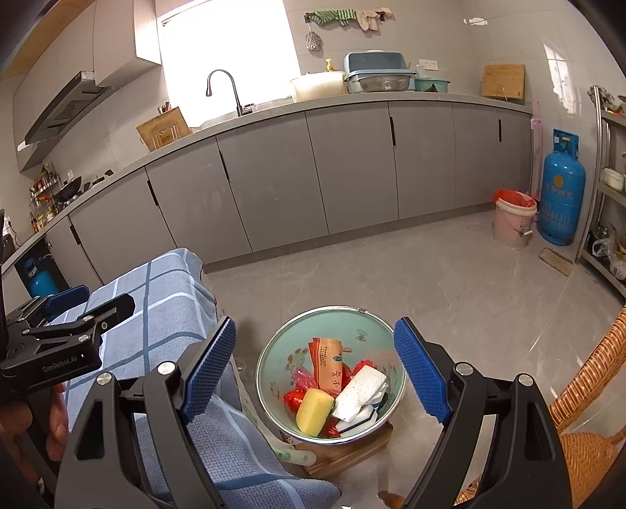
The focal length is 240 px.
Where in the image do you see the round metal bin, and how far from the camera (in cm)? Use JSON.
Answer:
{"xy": [385, 333], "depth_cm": 34.7}

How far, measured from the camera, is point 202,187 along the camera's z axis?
106.8 centimetres

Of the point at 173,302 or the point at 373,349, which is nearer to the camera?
the point at 173,302

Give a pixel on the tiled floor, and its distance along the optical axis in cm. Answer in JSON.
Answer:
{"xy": [391, 274], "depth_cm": 105.2}

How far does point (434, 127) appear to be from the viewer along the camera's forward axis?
1.023 meters

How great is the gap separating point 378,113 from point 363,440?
1.232 meters

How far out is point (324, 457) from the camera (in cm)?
36.5

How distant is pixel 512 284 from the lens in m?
0.801

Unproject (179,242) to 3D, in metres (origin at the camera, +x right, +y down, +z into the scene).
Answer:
(-0.752, -0.084, 1.205)

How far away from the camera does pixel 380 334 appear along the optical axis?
1.202ft

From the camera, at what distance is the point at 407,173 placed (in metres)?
1.154

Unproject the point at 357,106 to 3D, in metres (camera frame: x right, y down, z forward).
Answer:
(0.203, -0.699, 0.952)

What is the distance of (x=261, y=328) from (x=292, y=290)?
238 millimetres

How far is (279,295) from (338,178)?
24.49 inches

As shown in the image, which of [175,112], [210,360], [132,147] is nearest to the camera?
[210,360]

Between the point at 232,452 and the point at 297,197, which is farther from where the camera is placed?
the point at 297,197

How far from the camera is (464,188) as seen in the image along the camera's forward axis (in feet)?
4.014

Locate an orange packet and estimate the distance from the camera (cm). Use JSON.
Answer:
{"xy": [329, 360], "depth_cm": 38.7}

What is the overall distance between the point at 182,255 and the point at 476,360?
0.939 meters

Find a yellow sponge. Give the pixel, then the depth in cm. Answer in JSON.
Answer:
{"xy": [313, 411], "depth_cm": 29.9}

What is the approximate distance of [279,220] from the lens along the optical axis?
4.002ft
